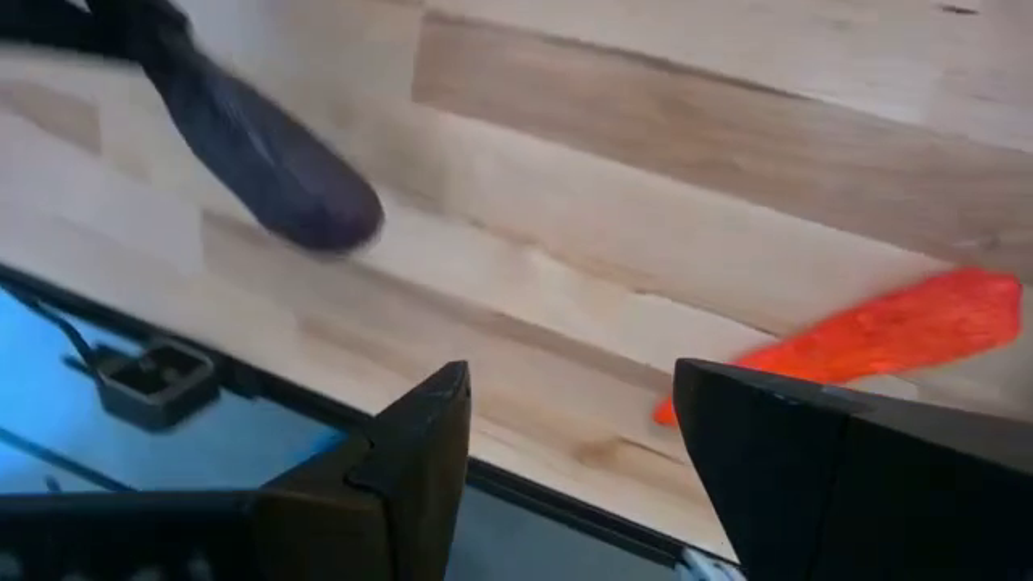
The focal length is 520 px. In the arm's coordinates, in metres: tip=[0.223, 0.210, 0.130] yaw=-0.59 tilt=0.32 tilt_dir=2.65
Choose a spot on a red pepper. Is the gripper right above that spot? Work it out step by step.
Red pepper: at (872, 341)
Spot straight below the gripper: (650, 220)
Offset right in the image ≈ 0.091 m
Offset up in the image ≈ -0.037 m
Image right, in the arm's axes = (cos(yaw), sin(yaw)) = (cos(-0.59), sin(-0.59)) = (0.831, -0.556)
Image up, in the arm's axes = (-sin(yaw), cos(yaw)) = (0.556, 0.831)
Move = offset right × image right + offset up × image up = 0.091 × (0.831, -0.556) + (-0.037) × (0.556, 0.831) = (0.055, -0.081) m
Target = tip + move = (0.223, 0.210) + (0.055, -0.081) = (0.278, 0.129) m
Length of the move = √(0.055² + (-0.081)²) = 0.098 m
Lined up (within 0.02 m)? 0.098 ≥ 0.02, so no
